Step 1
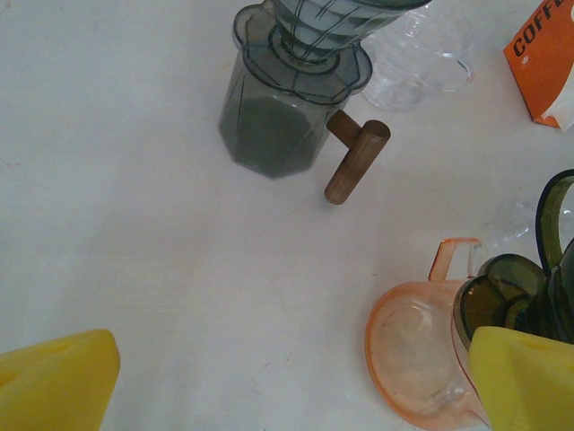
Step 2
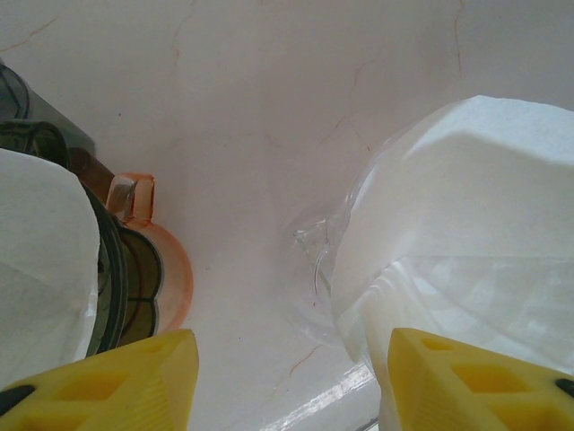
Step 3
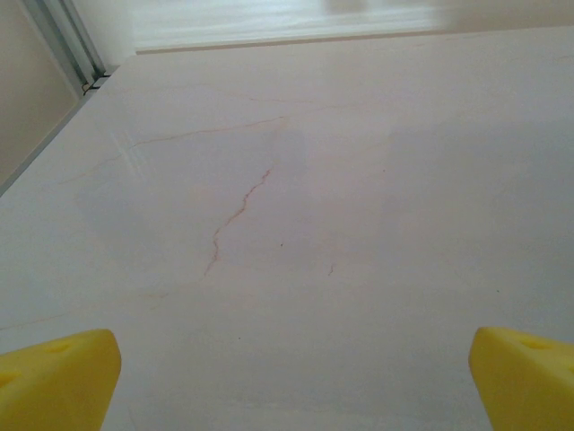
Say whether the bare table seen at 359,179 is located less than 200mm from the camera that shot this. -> no
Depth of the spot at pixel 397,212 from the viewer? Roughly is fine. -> 215mm
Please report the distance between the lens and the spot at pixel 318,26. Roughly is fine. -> 405mm
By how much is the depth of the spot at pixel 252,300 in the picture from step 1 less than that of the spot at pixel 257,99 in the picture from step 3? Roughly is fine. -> 73mm
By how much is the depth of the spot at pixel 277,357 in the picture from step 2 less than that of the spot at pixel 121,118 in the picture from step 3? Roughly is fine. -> 58mm
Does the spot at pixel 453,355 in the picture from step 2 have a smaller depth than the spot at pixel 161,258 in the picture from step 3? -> yes
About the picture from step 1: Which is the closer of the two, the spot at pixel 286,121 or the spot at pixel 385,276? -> the spot at pixel 286,121
